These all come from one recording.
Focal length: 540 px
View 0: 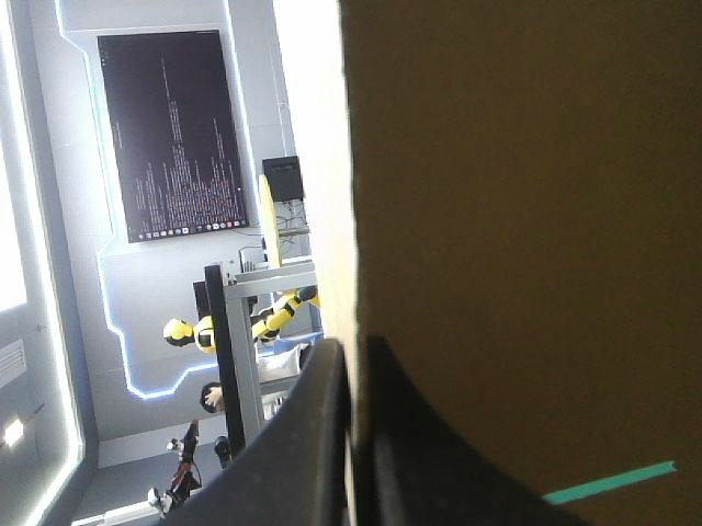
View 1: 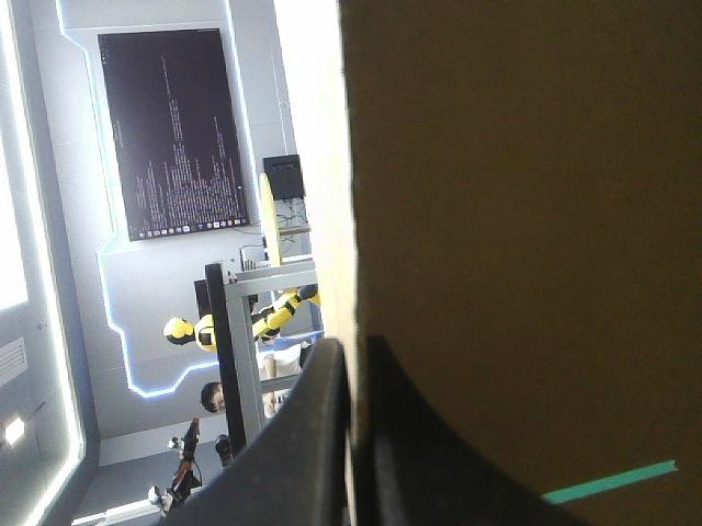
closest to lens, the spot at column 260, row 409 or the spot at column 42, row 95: The spot at column 260, row 409
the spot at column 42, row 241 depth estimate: 5.0 m
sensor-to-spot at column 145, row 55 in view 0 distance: 5.5 m
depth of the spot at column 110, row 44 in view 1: 5.4 m
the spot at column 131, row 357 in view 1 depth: 5.5 m
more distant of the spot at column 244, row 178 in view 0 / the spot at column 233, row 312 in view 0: The spot at column 244, row 178 in view 0
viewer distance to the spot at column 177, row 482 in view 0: 2.0 m
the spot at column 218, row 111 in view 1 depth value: 5.6 m
